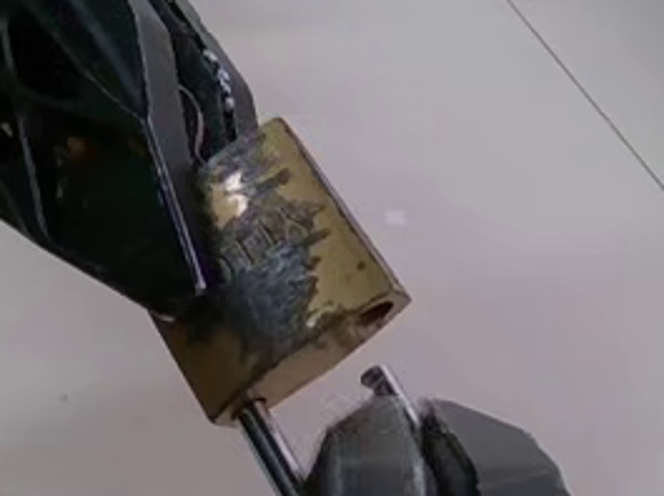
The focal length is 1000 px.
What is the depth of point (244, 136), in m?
0.105
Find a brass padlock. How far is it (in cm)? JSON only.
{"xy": [284, 269], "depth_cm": 10.2}
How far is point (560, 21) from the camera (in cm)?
33.7
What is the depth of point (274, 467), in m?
0.108
